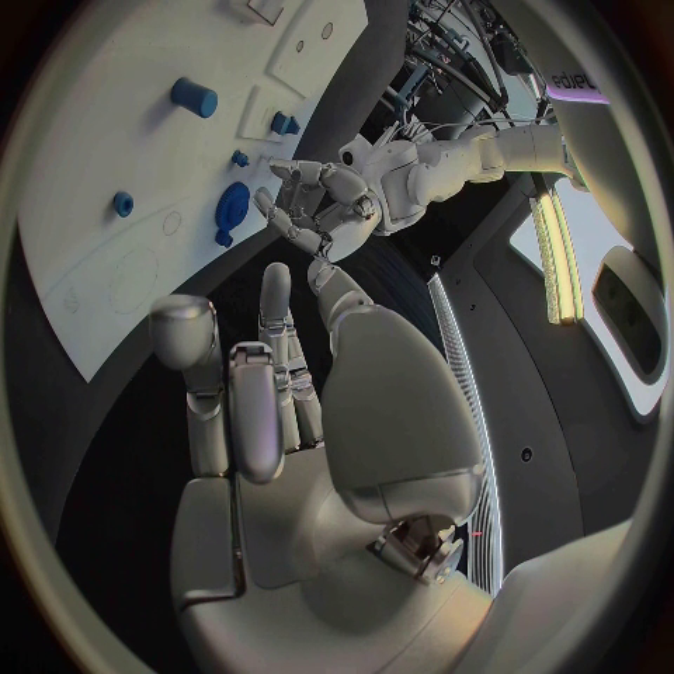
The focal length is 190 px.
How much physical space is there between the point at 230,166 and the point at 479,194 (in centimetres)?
325.1

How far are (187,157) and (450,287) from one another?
9.092ft

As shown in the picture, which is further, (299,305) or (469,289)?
(469,289)

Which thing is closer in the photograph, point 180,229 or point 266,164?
point 180,229

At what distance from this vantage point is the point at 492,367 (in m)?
1.309

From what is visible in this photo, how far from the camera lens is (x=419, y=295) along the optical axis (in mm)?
2148

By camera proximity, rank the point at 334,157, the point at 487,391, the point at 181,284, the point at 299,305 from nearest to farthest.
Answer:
the point at 181,284 < the point at 334,157 < the point at 299,305 < the point at 487,391

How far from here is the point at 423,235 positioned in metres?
2.434

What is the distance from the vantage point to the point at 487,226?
2.012 metres

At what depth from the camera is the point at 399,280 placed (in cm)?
190.0

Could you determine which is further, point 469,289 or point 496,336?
point 469,289

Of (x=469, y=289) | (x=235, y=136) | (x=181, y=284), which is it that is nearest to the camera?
(x=235, y=136)

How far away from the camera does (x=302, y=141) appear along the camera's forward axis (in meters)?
0.290

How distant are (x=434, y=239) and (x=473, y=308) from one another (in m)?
1.115

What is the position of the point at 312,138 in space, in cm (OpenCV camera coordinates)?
(-4.2, -33.2, 31.4)

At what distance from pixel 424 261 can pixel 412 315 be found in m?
1.350

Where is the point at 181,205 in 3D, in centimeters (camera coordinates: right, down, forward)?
(-15.9, -11.1, 14.5)

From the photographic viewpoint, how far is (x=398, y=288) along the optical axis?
5.746 ft

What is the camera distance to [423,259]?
2.593 m

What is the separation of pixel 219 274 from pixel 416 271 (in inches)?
109.53

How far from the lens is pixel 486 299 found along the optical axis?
1.648 meters

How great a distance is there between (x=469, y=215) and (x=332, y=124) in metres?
2.900

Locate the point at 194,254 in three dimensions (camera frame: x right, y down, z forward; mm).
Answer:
(-191, -90, 213)
